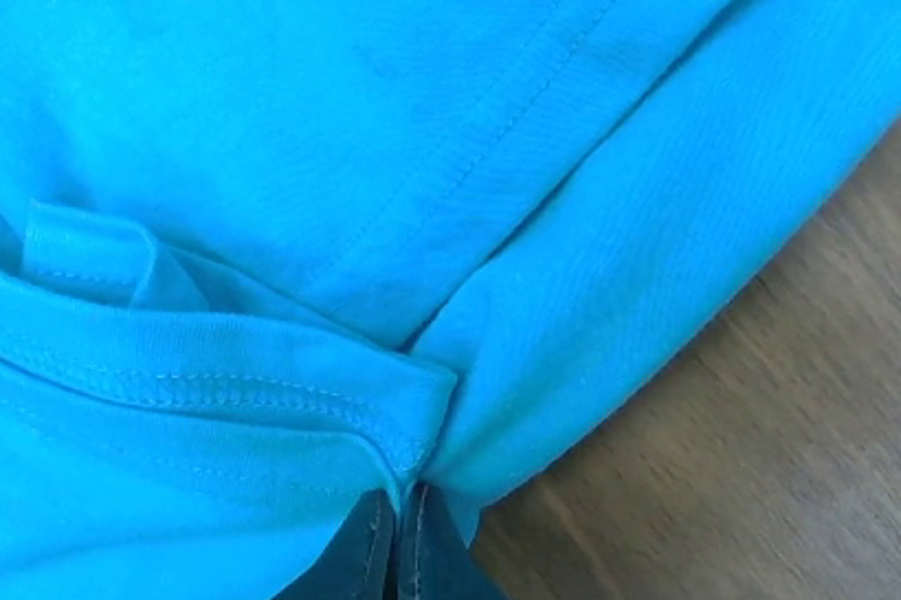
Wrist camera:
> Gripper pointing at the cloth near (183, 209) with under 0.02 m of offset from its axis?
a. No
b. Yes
a.
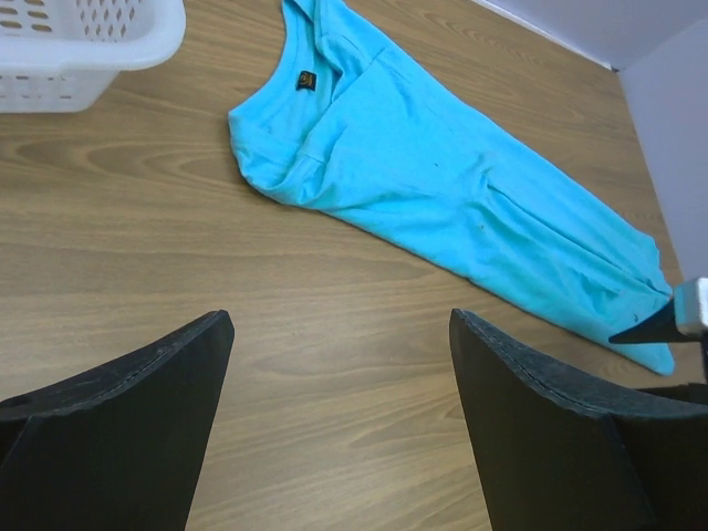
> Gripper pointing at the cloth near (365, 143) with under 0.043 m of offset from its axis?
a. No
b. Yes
a.
